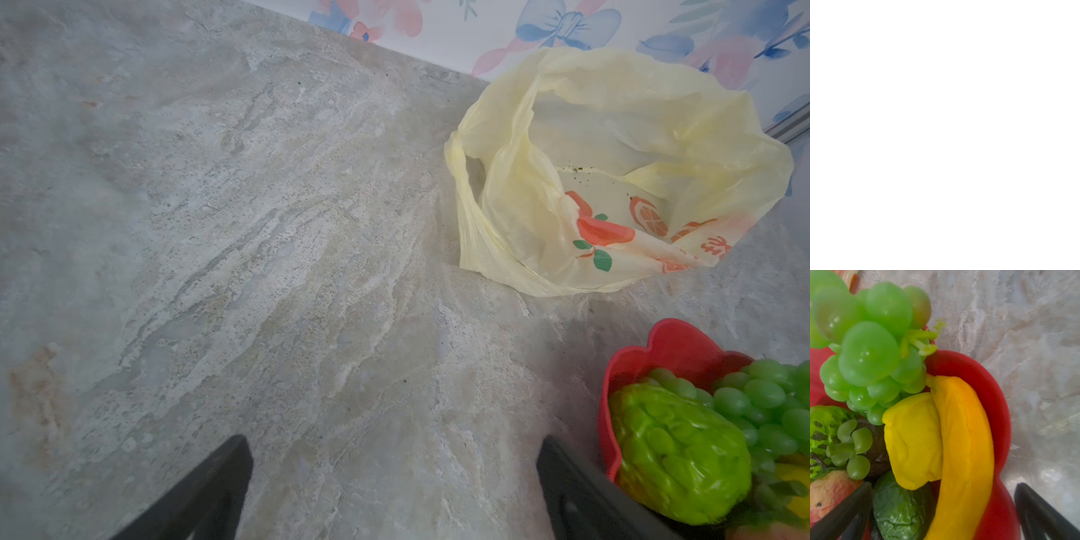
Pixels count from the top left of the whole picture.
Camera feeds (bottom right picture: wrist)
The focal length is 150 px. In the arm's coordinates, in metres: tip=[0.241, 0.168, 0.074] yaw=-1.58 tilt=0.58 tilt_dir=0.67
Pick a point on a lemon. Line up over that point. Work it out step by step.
Lemon: pixel (913, 440)
Going straight down, the gripper lands at: (970, 457)
Gap right in the picture ≈ -0.021 m
Gap up in the picture ≈ 0.029 m
Picture right, in the arm's axes = (cos(yaw), sin(yaw)) = (cos(-1.58), sin(-1.58)) = (-0.009, -1.000)
Picture up, in the arm's axes = (-sin(yaw), cos(yaw)) = (1.000, -0.009)
Move = gap right × picture right + gap up × picture up = -0.021 × (-0.009, -1.000) + 0.029 × (1.000, -0.009) = (0.029, 0.021) m
New position = tip + move = (0.241, 0.168) + (0.029, 0.021) = (0.270, 0.189) m
Distance to move = √(0.029² + 0.021²) = 0.036 m
Lined up before the move (within 0.02 m)? 0.036 ≥ 0.02, so no
